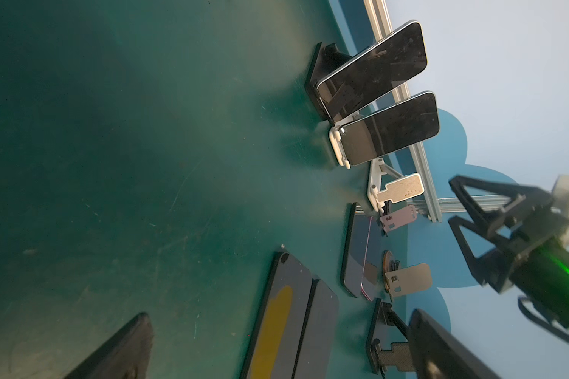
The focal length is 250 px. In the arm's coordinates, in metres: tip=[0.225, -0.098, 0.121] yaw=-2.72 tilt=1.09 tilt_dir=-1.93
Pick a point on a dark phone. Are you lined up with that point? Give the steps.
Dark phone: pixel (360, 220)
Spot straight below the gripper: (135, 285)
Error right in the picture ≈ 0.385 m
Error up in the picture ≈ 0.048 m
Picture right, in the arm's axes = (cos(yaw), sin(yaw)) = (cos(-2.72), sin(-2.72)) = (-0.912, -0.409)
Picture up, in the arm's axes = (-sin(yaw), cos(yaw)) = (0.409, -0.912)
Move = error right × picture right + error up × picture up = 0.385 × (-0.912, -0.409) + 0.048 × (0.409, -0.912) = (-0.331, -0.201) m
New position = tip + move = (0.225, -0.098) + (-0.331, -0.201) = (-0.106, -0.299) m
Distance to move = √((-0.331)² + (-0.201)²) = 0.387 m
Lined up (within 0.02 m)? 0.387 ≥ 0.02, so no
